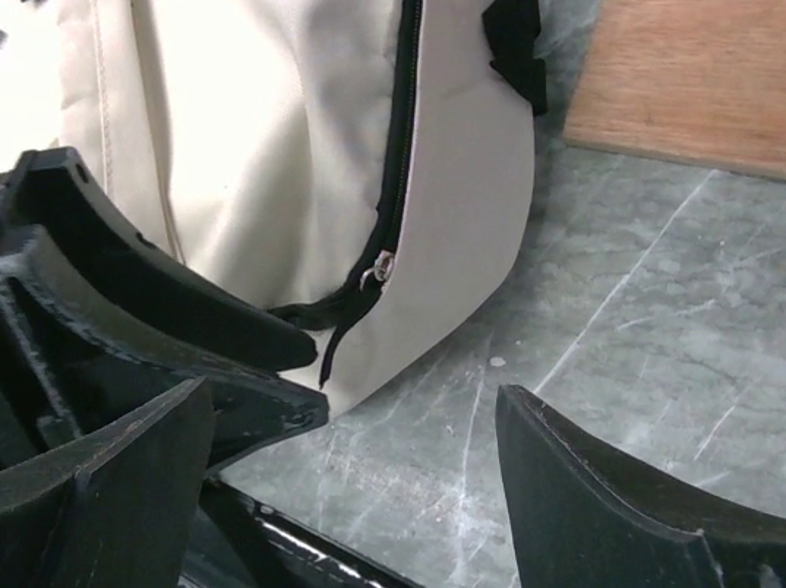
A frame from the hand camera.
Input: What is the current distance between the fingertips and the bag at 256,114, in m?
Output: Looks like 0.17 meters.
